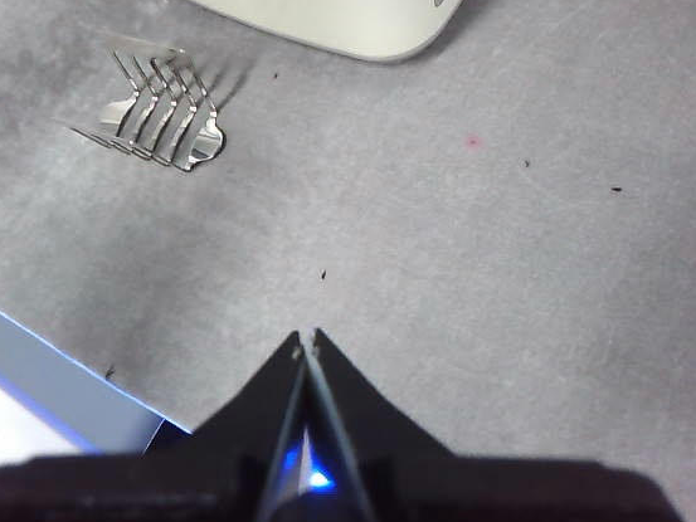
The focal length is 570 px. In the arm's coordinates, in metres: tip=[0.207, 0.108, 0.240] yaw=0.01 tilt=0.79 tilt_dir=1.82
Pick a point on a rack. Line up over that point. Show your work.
Rack: at (161, 112)
Going straight down, the gripper lands at: (395, 437)
Gap right in the image ≈ -0.174 m
Gap up in the image ≈ 0.246 m
Image right, in the arm's axes = (cos(yaw), sin(yaw)) = (cos(0.01), sin(0.01)) = (1.000, 0.010)
Image up, in the arm's axes = (-sin(yaw), cos(yaw)) = (-0.010, 1.000)
Move = gap right × image right + gap up × image up = -0.174 × (1.000, 0.010) + 0.246 × (-0.010, 1.000) = (-0.176, 0.244) m
New position = tip + move = (0.207, 0.108) + (-0.176, 0.244) = (0.031, 0.352) m
Length of the move = √((-0.176)² + 0.244²) = 0.301 m
Lined up before moving (within 0.02 m)? 0.301 ≥ 0.02, so no
